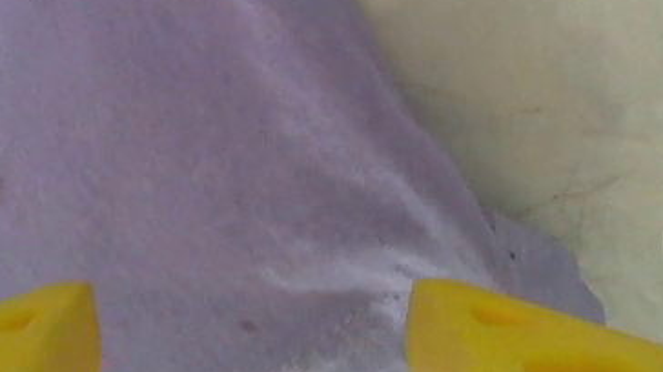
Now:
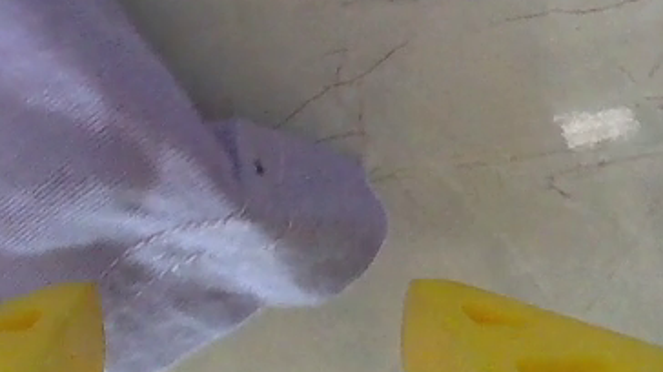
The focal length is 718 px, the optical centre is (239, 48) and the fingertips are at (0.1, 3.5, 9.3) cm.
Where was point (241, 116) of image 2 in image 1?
[497, 210]
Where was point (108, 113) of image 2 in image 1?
[404, 193]
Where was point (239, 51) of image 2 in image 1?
[485, 156]
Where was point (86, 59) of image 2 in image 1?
[398, 149]
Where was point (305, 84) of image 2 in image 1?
[536, 191]
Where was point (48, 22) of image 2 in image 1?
[372, 117]
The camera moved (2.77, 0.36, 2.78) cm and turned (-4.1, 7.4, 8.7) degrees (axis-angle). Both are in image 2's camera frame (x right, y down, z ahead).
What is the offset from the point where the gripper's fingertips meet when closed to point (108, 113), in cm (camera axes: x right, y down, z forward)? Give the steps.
In image 1: (404, 193)
Lens distortion: small
Corrected for the turn = (404, 193) rotated by (4.1, -7.4, -8.7) degrees = (323, 119)
Parallax in x = 323 - 108 = 215 px
Pixels from centre = 323 - 239 = 84 px
Depth = (focal length * move right - pixels from centre * move ahead) / parallax = (718 * 2.77 - 84 * 2.78) / 215 = (1988.86 - 233.52) / 215 = 1755.34 / 215 = 8.2 cm
Right of the camera = (x - centre x) * depth / focal length = (108 - 239) * 8.2 / 718 = -1.5 cm
Down from the camera = (y - centre y) * depth / focal length = (113 - 48) * 8.2 / 718 = 0.7 cm
From the fingertips = (right, down, depth) - fingertips = (-1.5, 0.7, 8.2) - (0.1, 3.5, 9.3) = (-1.6, -2.8, -1.1) cm
Between the fingers? no
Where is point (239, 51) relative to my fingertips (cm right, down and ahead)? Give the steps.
In image 1: (485, 156)
Lens distortion: small
Corrected for the turn = (485, 156) rotated by (4.1, -7.4, -8.7) degrees = (393, 71)
Parallax in x = 393 - 239 = 154 px
Pixels from centre = 393 - 239 = 154 px
Depth = (focal length * move right - pixels from centre * move ahead) / parallax = (718 * 2.77 - 154 * 2.78) / 154 = (1988.86 - 428.12) / 154 = 1560.74 / 154 = 10.1 cm
Right of the camera = (x - centre x) * depth / focal length = (239 - 239) * 10.1 / 718 = 0.0 cm
Down from the camera = (y - centre y) * depth / focal length = (51 - 48) * 10.1 / 718 = 0.0 cm
From the fingertips = (right, down, depth) - fingertips = (0.0, 0.0, 10.1) - (0.1, 3.5, 9.3) = (-0.1, -3.5, 0.8) cm
Between the fingers? no
